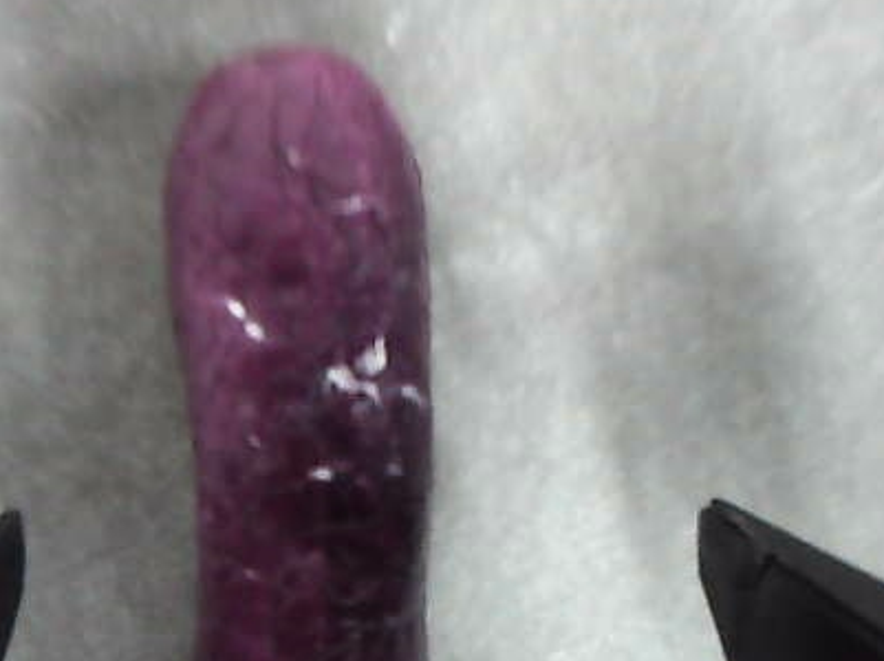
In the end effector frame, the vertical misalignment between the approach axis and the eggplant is 7mm up.
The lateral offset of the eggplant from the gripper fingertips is 8mm left.
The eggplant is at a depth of 135mm.
